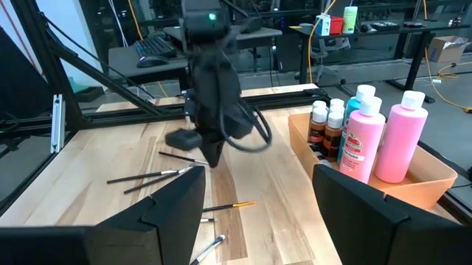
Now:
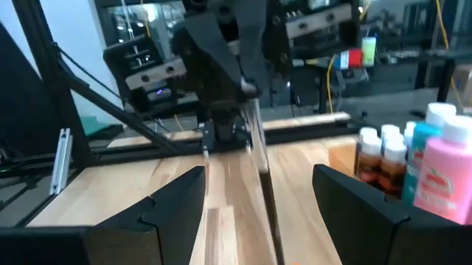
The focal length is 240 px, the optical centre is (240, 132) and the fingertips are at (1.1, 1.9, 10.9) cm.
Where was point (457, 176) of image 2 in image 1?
[365, 138]
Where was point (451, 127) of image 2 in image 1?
[365, 105]
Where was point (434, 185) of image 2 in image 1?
[351, 144]
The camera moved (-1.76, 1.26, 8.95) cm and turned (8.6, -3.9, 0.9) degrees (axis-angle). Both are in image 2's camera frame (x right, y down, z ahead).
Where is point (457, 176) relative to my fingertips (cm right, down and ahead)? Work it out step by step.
Same point in image 1: (365, 138)
Lens distortion: small
Without the rotation = (365, 138) rotated by (-8.6, 3.9, -0.9) degrees = (389, 173)
Disparity in x = 389 - 457 = -68 px
Pixels from centre = 389 - 240 = 149 px
Depth = (focal length * move right - pixels from centre * move ahead) / disparity = (240 * (-1.76) - 149 * 8.95) / (-68) = (-422.4 - 1333.55) / (-68) = -1755.95 / (-68) = 25.8 cm
Right of the camera: about 23.7 cm
Down from the camera: about 4.8 cm
Offset = (right, down, depth) - fingertips = (23.7, 4.8, 25.8) - (1.1, 1.9, 10.9) = (22.6, 2.9, 14.9) cm
Would the fingertips close on that exact spot? no
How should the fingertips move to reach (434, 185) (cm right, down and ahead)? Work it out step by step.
Same point in image 1: (351, 144)
Lens distortion: small
Without the rotation = (351, 144) rotated by (-8.6, 3.9, -0.9) degrees = (374, 180)
Disparity in x = 374 - 434 = -60 px
Pixels from centre = 374 - 240 = 134 px
Depth = (focal length * move right - pixels from centre * move ahead) / disparity = (240 * (-1.76) - 134 * 8.95) / (-60) = (-422.4 - 1199.3) / (-60) = -1621.7 / (-60) = 27.0 cm
Right of the camera: about 22.1 cm
Down from the camera: about 6.2 cm
Offset = (right, down, depth) - fingertips = (22.1, 6.2, 27.0) - (1.1, 1.9, 10.9) = (21.0, 4.3, 16.1) cm
Would the fingertips close on that exact spot? no
